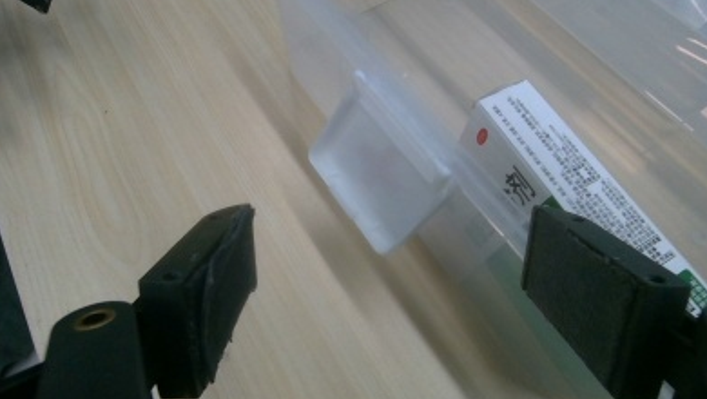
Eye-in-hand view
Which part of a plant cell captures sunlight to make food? The chloroplast
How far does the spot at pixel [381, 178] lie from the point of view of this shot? From where the picture was taken, the spot at pixel [381, 178] is about 18.3 cm away.
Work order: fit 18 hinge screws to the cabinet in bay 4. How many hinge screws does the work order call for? The work order calls for 18 hinge screws.
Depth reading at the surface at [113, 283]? Looking through the camera, the surface at [113, 283] is about 23.2 cm away.
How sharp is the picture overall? Somewhat soft and grainy
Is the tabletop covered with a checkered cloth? No, the tabletop is bare with a pale wood-grain look.
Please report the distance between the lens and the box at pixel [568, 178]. The box at pixel [568, 178] appears at a camera distance of 15.4 cm.
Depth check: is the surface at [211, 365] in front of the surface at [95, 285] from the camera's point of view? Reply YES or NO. YES.
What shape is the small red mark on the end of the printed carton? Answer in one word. Round
